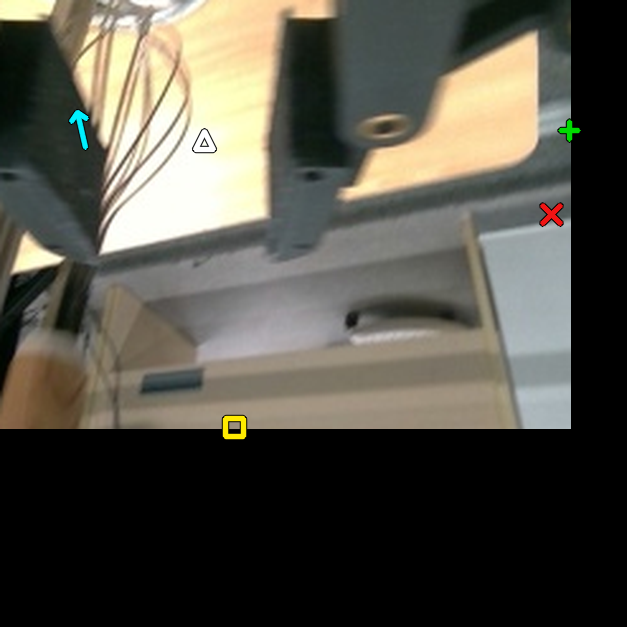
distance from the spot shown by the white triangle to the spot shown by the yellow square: 1.15 m.
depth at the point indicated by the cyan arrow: 0.09 m.
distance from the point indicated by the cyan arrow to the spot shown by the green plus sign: 1.36 m.
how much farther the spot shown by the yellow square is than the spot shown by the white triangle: 0.96 m.
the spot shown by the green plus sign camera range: 1.27 m.
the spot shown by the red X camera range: 1.43 m.
